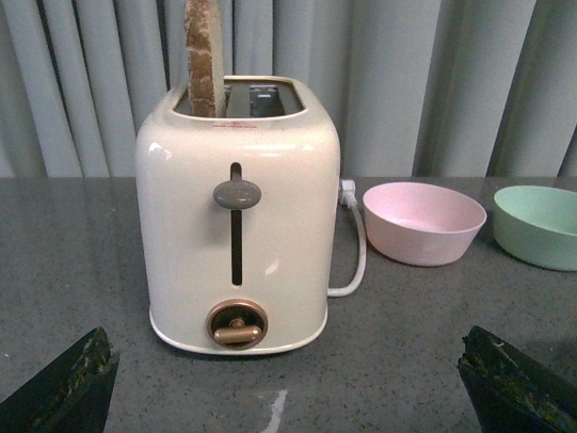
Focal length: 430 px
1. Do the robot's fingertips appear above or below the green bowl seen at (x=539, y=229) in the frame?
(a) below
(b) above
a
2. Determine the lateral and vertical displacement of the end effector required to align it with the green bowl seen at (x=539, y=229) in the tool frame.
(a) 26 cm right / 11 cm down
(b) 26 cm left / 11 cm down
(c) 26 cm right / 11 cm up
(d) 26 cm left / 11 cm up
a
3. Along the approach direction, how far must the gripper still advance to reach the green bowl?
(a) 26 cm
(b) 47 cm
a
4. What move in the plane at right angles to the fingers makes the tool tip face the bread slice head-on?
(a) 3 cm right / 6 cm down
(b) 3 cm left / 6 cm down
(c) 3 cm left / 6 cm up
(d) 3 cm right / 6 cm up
c
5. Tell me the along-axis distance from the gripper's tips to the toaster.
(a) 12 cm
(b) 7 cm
a
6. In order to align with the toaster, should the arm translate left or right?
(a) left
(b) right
a
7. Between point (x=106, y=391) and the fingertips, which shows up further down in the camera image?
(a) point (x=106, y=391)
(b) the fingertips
a
